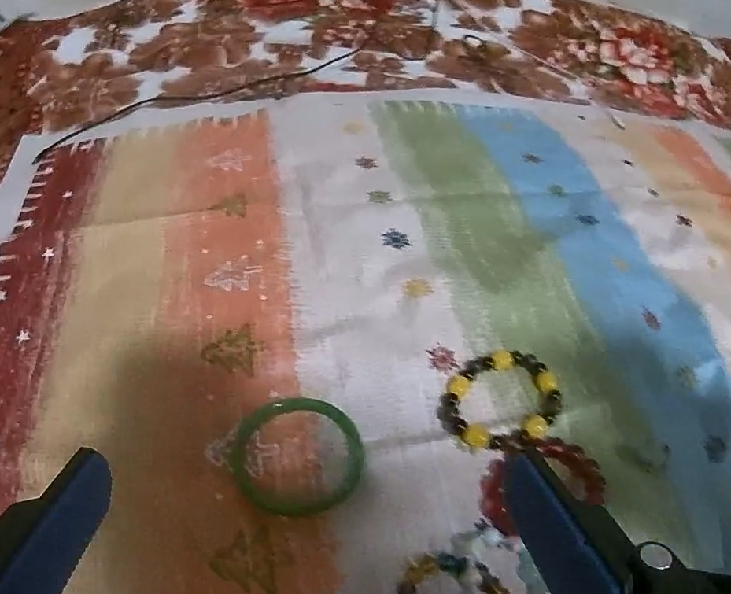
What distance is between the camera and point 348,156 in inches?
18.20

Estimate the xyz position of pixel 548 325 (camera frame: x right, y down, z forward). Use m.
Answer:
(0.136, 0.020, 0.340)

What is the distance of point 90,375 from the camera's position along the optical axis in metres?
0.28

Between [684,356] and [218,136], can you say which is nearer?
[684,356]

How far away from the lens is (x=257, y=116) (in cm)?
50.7

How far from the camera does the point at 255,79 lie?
22.48 inches

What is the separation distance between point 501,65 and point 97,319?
0.67m

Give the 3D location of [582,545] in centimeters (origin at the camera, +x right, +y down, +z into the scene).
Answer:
(4.1, 4.4, 7.3)

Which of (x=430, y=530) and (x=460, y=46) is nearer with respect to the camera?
(x=430, y=530)

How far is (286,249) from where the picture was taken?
0.37 metres

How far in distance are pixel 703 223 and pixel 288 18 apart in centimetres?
67.2

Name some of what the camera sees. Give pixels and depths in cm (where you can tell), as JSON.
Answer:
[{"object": "yellow-and-dark beaded bracelet", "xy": [503, 400]}, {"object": "smooth green bangle", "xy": [300, 457]}, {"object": "striped pastel cloth", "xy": [156, 350], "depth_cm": 29.7}, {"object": "dark red beaded bracelet", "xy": [573, 468]}]

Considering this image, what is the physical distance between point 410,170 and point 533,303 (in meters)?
0.18

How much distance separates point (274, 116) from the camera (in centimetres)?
50.9

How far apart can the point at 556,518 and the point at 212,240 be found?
34.0 centimetres

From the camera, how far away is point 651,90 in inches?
28.23

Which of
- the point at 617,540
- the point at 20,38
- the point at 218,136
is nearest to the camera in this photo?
the point at 617,540

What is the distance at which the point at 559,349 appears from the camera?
1.065ft
